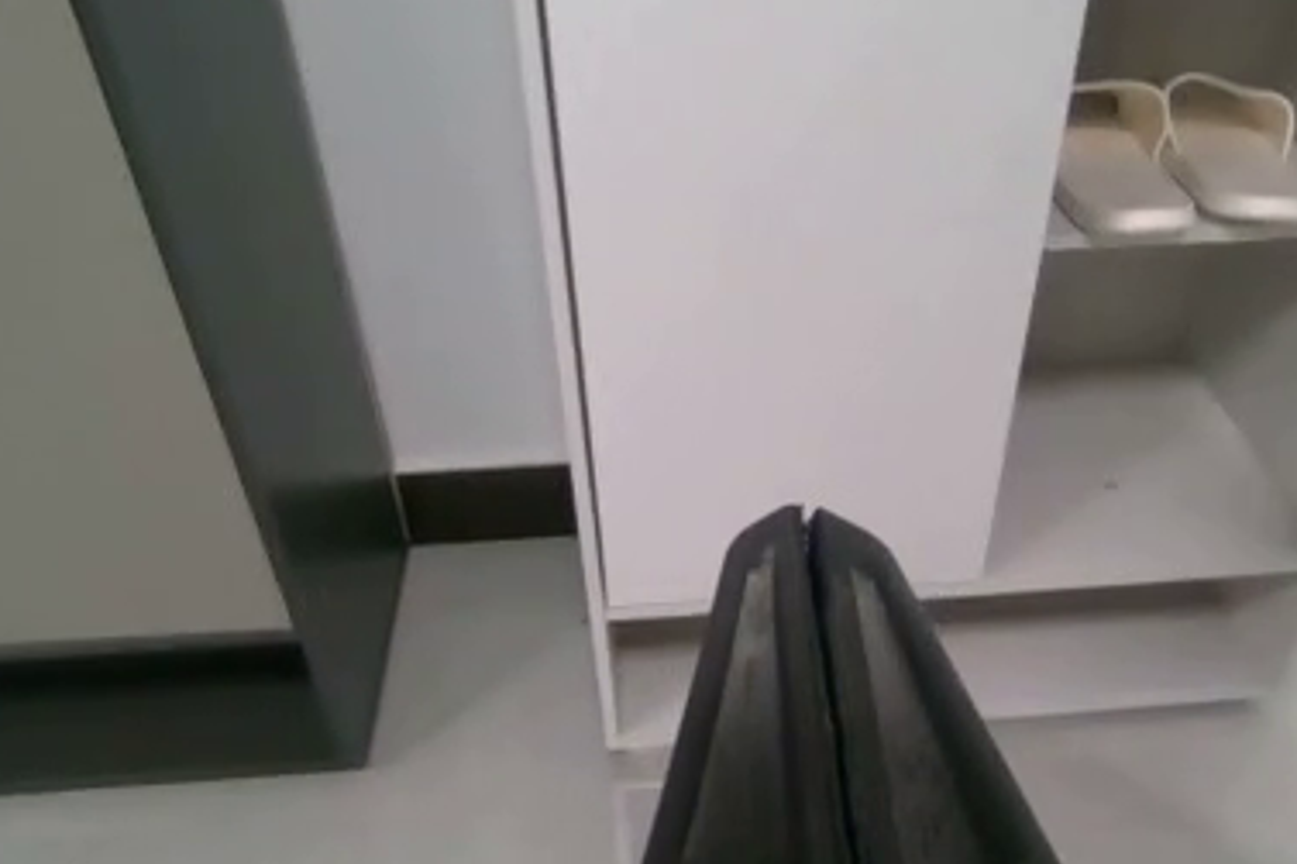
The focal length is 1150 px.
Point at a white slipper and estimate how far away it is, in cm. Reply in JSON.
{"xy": [1226, 149], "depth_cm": 67.5}
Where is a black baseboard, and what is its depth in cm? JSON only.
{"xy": [469, 507], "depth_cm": 95.8}
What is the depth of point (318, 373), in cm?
74.5
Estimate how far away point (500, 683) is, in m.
0.86
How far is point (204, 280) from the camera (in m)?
0.57
